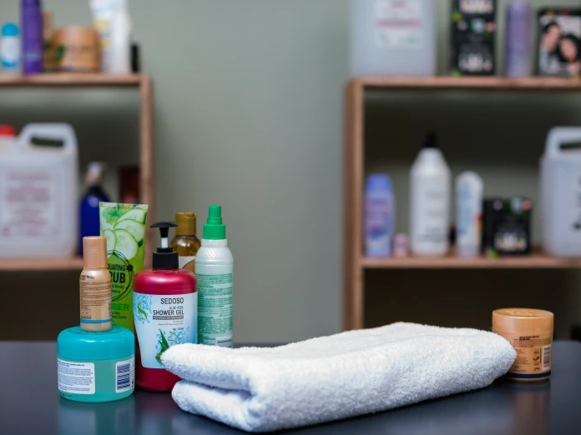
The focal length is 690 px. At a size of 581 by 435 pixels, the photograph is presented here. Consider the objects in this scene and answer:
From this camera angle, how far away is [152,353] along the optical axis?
2.36 ft

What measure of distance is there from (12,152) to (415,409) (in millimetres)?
1524

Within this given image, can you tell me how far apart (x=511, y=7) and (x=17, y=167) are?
4.65 ft

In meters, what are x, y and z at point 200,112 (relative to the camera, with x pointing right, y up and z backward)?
(-0.28, 0.33, -2.14)

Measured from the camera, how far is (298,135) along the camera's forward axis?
7.08 feet

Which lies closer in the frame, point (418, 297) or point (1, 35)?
point (1, 35)

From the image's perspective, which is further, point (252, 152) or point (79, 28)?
point (252, 152)

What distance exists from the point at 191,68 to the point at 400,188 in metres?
0.76

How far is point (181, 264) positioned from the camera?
78cm

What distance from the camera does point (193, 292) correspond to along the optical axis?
72 centimetres

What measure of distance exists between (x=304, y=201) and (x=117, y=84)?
67 centimetres

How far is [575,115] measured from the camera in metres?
2.20

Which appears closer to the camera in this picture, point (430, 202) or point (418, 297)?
point (430, 202)

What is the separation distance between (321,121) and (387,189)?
392mm

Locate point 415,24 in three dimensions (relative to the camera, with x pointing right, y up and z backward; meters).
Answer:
(0.34, 0.53, -1.88)

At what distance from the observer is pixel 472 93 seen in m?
2.18

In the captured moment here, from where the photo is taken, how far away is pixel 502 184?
86.3 inches

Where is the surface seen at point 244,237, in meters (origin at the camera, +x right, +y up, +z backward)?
(-0.15, -0.06, -2.16)

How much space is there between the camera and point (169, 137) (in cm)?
214

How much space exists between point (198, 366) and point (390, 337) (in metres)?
0.23

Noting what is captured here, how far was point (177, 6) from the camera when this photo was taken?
2.12 metres
